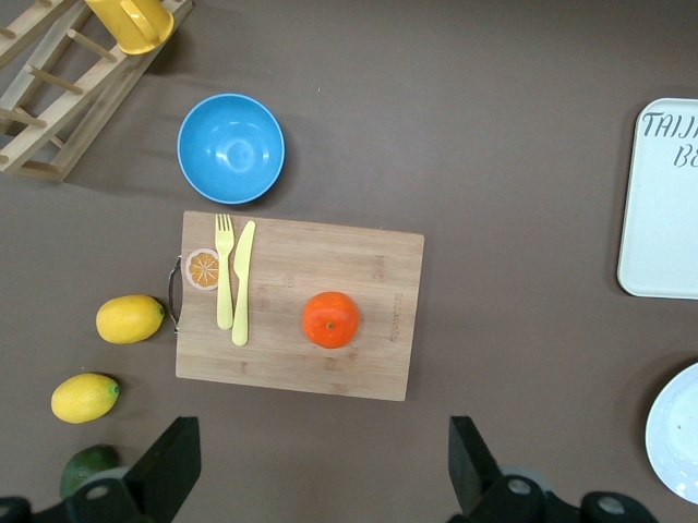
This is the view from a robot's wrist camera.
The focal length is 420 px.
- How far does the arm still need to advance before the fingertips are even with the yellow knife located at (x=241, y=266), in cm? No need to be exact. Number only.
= 41
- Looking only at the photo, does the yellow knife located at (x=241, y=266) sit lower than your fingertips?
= no
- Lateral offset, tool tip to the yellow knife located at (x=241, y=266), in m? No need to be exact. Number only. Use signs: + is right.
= -0.14
